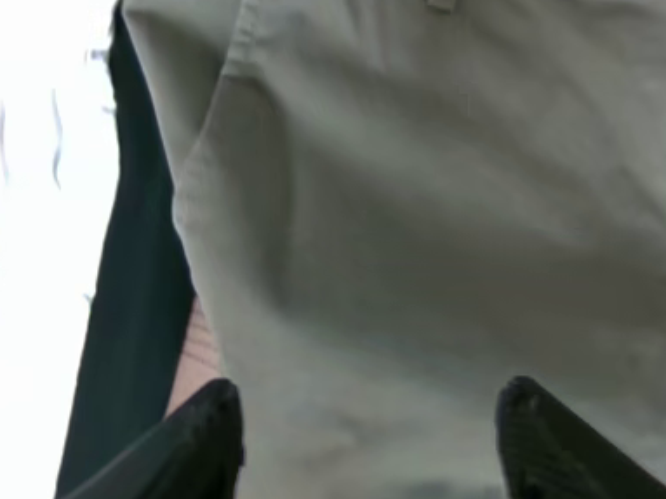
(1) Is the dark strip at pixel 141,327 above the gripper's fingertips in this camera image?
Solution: Yes.
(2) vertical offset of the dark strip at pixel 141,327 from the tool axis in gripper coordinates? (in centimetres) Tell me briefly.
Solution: Shift 8.3 centimeters down.
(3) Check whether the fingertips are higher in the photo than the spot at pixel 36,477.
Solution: Yes.
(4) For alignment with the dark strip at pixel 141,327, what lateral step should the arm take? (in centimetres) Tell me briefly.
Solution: 10.0 centimeters to the left.
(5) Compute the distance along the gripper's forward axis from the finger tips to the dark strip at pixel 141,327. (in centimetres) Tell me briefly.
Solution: Around 12.7 centimeters forward.
